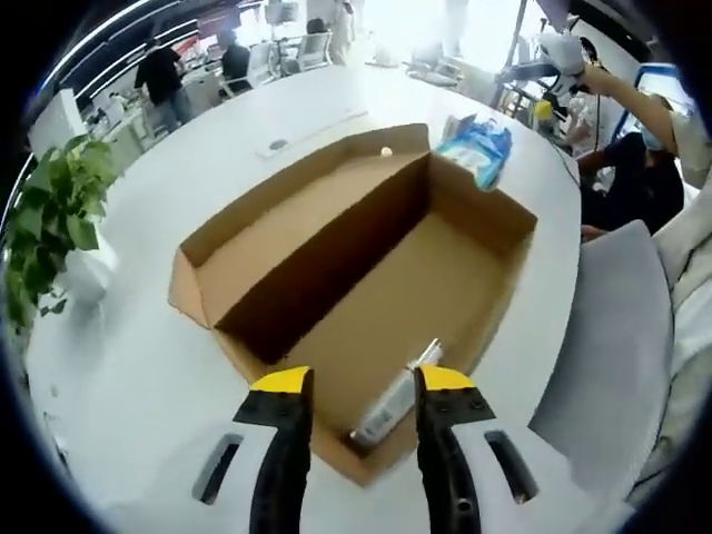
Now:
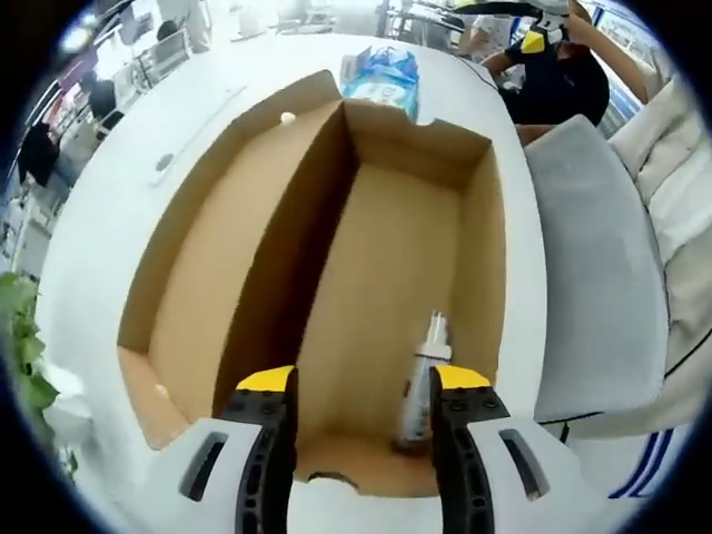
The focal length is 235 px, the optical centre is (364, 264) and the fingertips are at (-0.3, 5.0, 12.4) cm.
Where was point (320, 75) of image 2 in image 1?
[420, 126]
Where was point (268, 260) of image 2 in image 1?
[320, 250]
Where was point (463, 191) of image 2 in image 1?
[502, 258]
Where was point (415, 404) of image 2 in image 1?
[381, 407]
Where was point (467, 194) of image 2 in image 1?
[504, 261]
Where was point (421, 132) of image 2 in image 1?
[481, 197]
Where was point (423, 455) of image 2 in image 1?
[368, 454]
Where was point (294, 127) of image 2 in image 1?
[387, 161]
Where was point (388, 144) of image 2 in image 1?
[455, 200]
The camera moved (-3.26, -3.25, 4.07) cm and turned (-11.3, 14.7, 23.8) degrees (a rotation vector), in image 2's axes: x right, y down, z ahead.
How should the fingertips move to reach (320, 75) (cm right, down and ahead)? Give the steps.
Match in image 1: (420, 126)
Lens distortion: too large to triangulate
Estimated depth ≈ 17.1 cm
Right of the camera ≈ -4.2 cm
Down from the camera ≈ -18.5 cm
From the fingertips = (right, down, depth) - fingertips = (-4.2, -18.5, 17.1) - (-0.3, 5.0, 12.4) = (-3.9, -23.5, 4.7) cm
Between the fingers? no
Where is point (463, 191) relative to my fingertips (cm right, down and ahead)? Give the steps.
Match in image 1: (502, 258)
Lens distortion: too large to triangulate
Estimated depth ≈ 25.1 cm
Right of the camera ≈ 11.7 cm
Down from the camera ≈ -8.6 cm
From the fingertips = (right, down, depth) - fingertips = (11.7, -8.6, 25.1) - (-0.3, 5.0, 12.4) = (12.0, -13.6, 12.7) cm
Between the fingers? no
